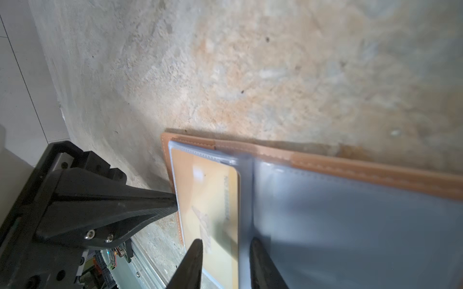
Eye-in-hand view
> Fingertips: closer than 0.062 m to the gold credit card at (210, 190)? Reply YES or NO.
YES
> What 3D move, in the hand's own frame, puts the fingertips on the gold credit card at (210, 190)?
0.006 m left, 0.028 m up and 0.015 m forward
